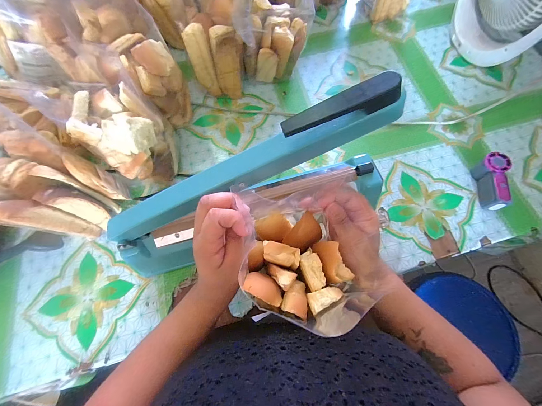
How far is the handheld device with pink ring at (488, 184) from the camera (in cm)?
42.5
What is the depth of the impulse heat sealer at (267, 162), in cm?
32.3
